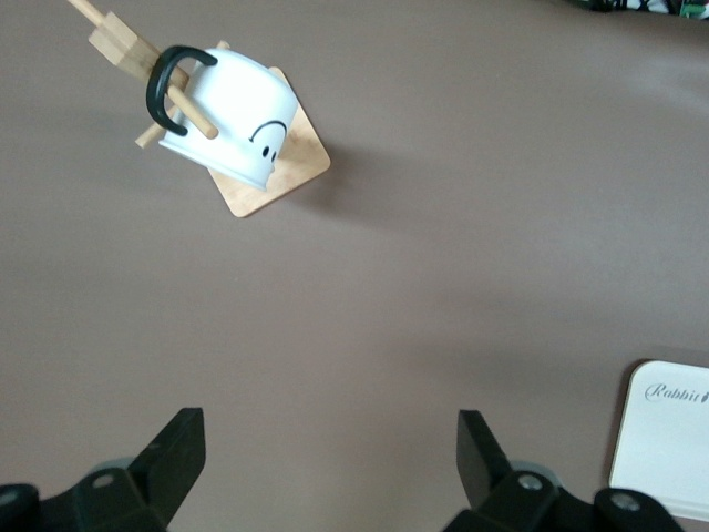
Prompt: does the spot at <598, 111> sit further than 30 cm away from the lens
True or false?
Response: true

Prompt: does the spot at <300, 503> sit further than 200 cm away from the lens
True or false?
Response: false

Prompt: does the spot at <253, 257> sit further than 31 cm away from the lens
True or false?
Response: true

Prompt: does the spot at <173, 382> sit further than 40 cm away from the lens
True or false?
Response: true

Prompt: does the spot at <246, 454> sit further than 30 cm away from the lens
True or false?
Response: true

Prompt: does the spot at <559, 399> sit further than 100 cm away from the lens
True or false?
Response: false

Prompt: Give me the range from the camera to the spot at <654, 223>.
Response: about 59.3 cm

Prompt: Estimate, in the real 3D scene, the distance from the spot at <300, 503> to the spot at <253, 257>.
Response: about 38.5 cm

